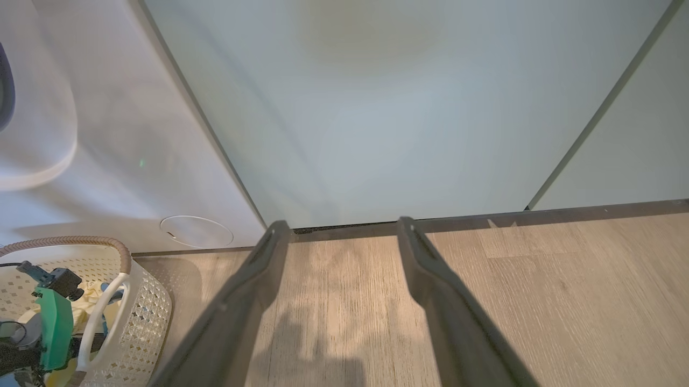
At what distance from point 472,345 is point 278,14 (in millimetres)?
222

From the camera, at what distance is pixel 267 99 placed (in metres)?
0.240

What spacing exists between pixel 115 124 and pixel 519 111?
1.340 feet

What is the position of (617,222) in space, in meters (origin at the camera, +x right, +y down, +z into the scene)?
(0.537, 0.053, 0.486)

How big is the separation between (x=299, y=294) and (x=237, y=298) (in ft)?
1.338

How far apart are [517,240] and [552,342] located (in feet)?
0.567

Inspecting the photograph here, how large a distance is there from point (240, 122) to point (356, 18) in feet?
0.470

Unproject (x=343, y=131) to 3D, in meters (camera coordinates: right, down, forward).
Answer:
(0.000, -0.065, 0.274)

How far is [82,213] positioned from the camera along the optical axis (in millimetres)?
373

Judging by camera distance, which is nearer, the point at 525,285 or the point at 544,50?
the point at 544,50

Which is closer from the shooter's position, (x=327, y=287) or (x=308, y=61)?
(x=308, y=61)

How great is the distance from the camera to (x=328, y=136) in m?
0.279

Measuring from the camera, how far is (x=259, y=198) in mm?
359

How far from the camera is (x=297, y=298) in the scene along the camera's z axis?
44.4 cm

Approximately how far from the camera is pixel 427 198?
1.236 ft

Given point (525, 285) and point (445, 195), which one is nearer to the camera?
point (445, 195)

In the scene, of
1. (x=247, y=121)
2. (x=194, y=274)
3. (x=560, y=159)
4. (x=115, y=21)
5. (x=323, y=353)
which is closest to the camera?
(x=115, y=21)

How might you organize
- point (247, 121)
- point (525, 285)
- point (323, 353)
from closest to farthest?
1. point (247, 121)
2. point (323, 353)
3. point (525, 285)

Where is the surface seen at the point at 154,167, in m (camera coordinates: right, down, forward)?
(-0.223, -0.032, 0.304)

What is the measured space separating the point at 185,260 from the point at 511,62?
581 mm

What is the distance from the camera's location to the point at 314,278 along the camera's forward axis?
464 millimetres

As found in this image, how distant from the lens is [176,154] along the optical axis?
0.290 metres

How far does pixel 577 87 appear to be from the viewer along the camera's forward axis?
9.46 inches
